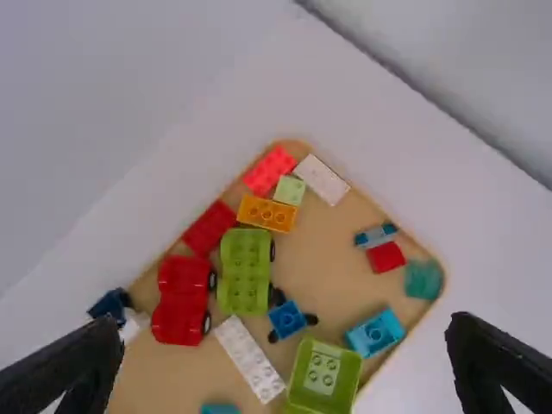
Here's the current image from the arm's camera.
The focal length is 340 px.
[INFO] the orange-yellow brick at pixel [263, 213] width (real) (centimeters): 3.2
[INFO] the orange-yellow brick at pixel [263, 213] long side (centimeters): 6.5
[INFO] distance camera to the orange-yellow brick at pixel [263, 213] (centimeters): 39.4
